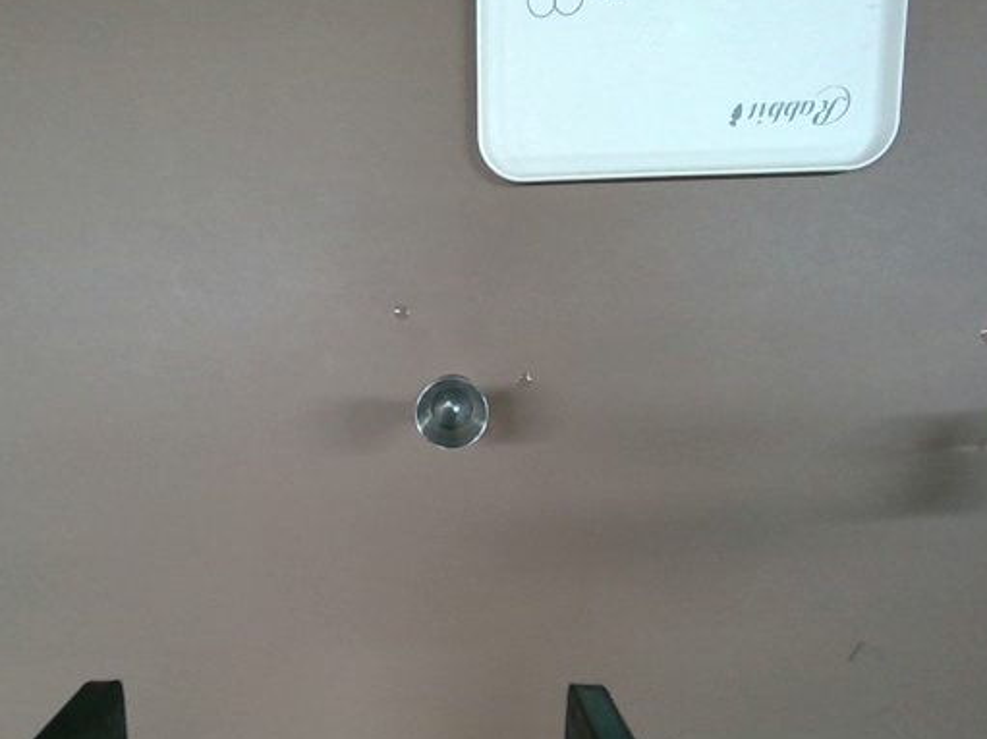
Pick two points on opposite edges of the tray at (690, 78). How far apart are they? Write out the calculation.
Physical size ≈ 31.4 cm
Edges: (478, 79), (902, 79)
Size in the image = 902 - 478 = 424 px
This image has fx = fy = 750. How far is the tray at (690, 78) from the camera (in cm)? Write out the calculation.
Distance from the camera = focal length · physical size / size in the image = 750 · 31.4 / 424 = 55.5 cm
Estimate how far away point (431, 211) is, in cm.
58.7
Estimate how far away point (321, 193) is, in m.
0.589
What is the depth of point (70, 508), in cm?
63.7
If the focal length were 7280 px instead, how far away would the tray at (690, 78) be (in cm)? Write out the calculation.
Distance from the camera = focal length · physical size / size in the image = 7280 · 31.4 / 424 = 539.1 cm
